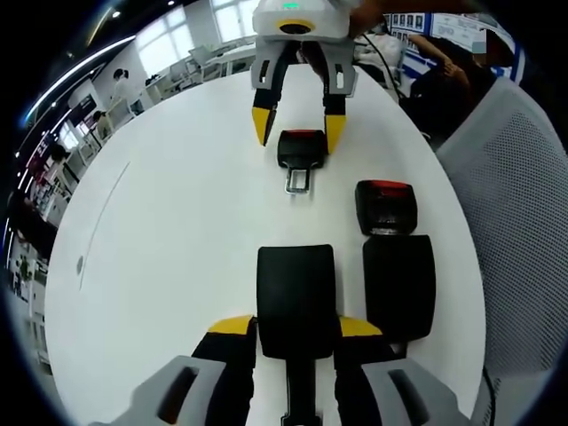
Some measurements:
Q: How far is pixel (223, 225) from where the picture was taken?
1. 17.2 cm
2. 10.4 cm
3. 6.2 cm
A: 1
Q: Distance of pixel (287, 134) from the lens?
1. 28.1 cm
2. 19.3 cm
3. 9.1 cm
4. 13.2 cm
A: 2
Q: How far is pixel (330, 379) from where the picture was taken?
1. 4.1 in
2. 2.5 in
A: 1
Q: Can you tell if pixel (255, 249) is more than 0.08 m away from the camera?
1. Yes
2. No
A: 1
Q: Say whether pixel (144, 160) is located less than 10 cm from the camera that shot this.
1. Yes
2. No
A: 2
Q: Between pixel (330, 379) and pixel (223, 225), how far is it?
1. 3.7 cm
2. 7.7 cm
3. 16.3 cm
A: 3
